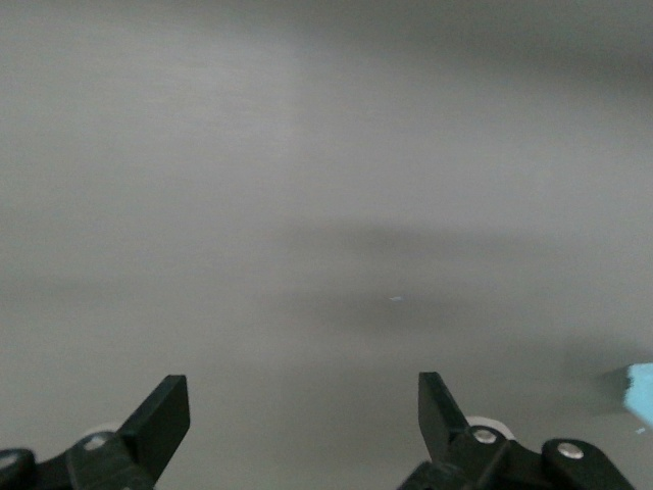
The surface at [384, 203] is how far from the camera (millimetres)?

444 mm

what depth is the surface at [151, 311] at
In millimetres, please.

459 mm

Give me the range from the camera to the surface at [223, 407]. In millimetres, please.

495 mm

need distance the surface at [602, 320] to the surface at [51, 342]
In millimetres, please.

675 mm

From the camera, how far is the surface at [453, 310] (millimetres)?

481 mm

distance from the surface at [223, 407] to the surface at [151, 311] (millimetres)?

151 mm

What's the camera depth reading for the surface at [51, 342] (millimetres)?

462 mm

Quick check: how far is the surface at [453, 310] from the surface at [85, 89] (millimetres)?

472 mm

